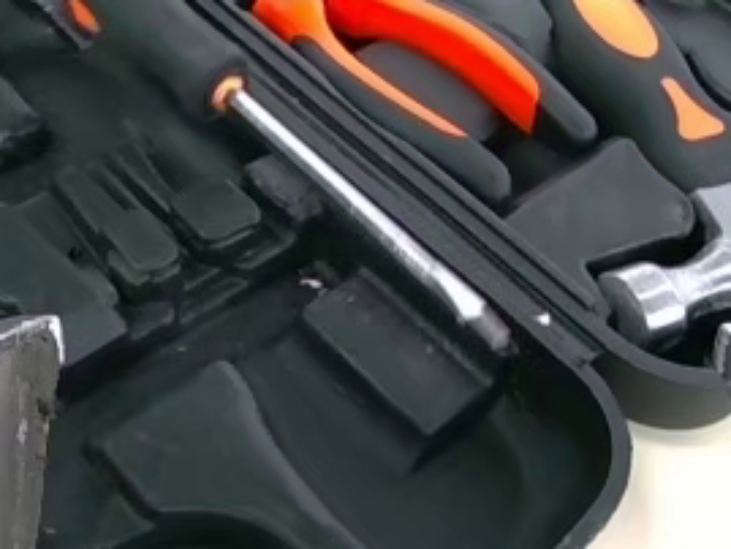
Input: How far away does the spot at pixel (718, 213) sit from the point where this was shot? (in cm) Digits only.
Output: 28.1
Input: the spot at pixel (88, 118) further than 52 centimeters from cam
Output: nope
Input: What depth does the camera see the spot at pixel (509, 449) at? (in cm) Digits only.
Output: 24.4
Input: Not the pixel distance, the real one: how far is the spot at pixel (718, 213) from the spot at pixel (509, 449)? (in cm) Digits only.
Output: 8.8
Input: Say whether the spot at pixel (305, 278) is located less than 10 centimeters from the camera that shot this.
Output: nope
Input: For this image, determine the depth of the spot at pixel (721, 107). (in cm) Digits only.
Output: 31.0
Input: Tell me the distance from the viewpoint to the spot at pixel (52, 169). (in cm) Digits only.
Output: 28.9
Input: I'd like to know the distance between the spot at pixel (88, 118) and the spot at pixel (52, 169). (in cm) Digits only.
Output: 1.8
